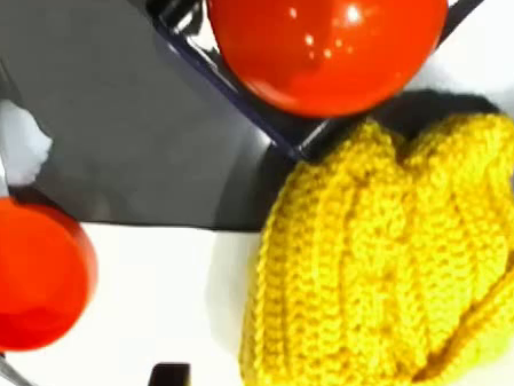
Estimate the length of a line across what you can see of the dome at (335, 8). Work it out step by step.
True span ≈ 8.6 cm
Opposite edges: (208, 8), (447, 8)
Span in pixels = 447 − 208 = 239 px
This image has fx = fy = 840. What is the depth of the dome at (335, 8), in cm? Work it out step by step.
Depth = focal length × true span ÷ span in pixels = 840 × 8.6 ÷ 239 = 30.2 cm
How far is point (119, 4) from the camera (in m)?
0.391
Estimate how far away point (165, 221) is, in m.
0.439
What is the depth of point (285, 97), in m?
0.317
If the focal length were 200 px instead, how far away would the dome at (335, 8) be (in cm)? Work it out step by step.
Depth = focal length × true span ÷ span in pixels = 200 × 8.6 ÷ 239 = 7.2 cm
